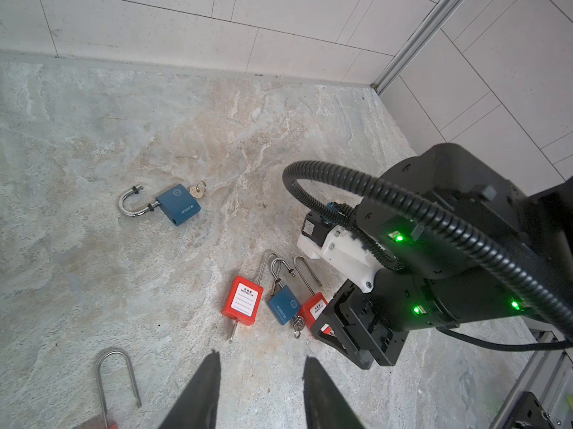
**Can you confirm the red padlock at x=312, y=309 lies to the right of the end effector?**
yes

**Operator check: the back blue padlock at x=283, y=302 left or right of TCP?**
right

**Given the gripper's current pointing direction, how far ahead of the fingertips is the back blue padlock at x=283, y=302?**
18.2 centimeters

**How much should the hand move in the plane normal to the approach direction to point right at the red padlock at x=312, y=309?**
7.3 centimeters right, 15.0 centimeters down

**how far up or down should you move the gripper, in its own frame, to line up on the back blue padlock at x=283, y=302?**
13.9 centimeters down

